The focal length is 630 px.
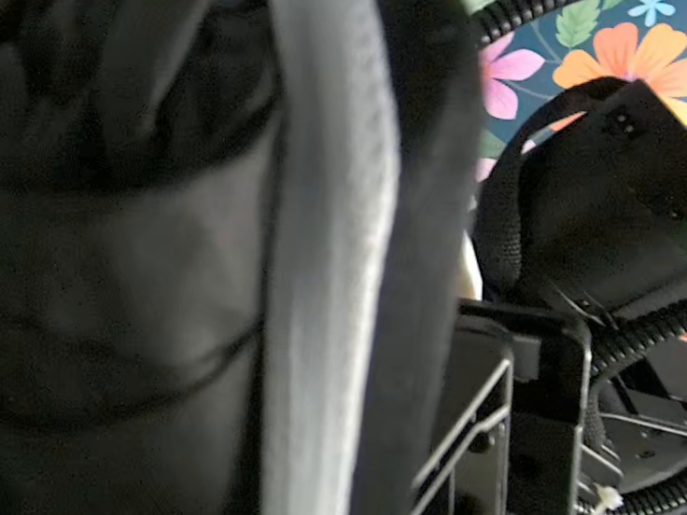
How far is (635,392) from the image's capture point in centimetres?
28.7

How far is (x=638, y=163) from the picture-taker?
0.223 metres

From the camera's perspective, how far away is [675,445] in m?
0.287

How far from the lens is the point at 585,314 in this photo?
0.784ft

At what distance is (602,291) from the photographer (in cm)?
23.6

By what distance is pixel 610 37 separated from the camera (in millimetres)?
683

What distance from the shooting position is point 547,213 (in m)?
0.234

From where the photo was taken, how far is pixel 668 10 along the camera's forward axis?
67.8 centimetres
